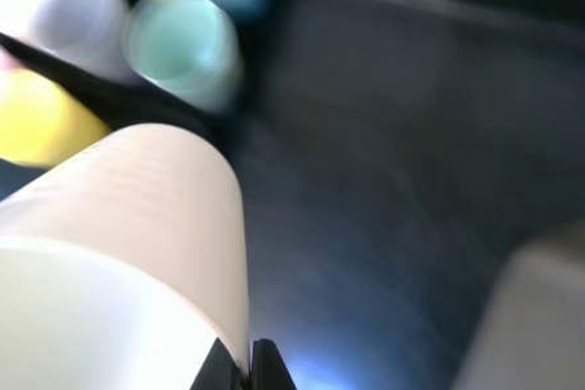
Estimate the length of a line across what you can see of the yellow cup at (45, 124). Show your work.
Real size ≈ 6.7 cm
Edges: (20, 164), (66, 92)
Apparent size = √((66 - 20)² + (164 - 92)²) = 85 px
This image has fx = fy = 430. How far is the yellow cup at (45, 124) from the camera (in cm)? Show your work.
Depth = focal length × real size / apparent size = 430 × 6.7 / 85 = 33.9 cm
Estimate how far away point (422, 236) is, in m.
0.330
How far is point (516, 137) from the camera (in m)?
0.318
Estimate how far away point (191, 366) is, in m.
0.115
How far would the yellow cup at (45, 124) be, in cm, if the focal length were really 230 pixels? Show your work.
Depth = focal length × real size / apparent size = 230 × 6.7 / 85 = 18.1 cm
